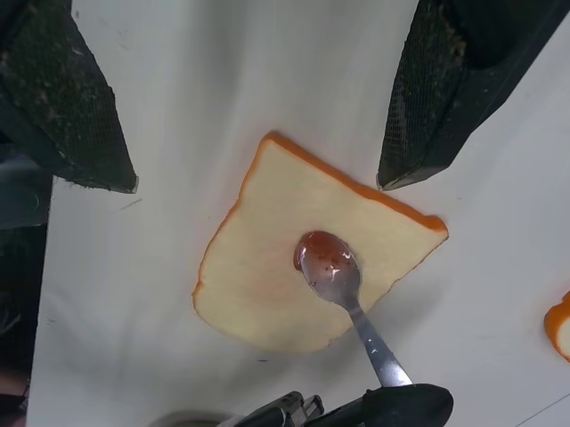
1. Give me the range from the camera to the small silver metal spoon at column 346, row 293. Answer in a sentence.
That's 0.185 m.
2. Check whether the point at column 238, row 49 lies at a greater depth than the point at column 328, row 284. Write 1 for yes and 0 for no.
0
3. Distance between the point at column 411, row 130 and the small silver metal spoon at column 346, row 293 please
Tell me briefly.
Roughly 0.123 m in a straight line.
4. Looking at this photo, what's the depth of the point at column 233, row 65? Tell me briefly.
Roughly 0.154 m from the viewpoint.
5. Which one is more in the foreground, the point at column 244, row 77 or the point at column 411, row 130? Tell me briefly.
Closer: the point at column 411, row 130
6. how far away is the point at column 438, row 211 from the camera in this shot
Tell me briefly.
About 0.187 m from the camera.
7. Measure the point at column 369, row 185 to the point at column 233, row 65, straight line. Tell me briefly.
roughly 0.087 m
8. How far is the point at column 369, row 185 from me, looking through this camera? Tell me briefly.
Roughly 0.180 m.
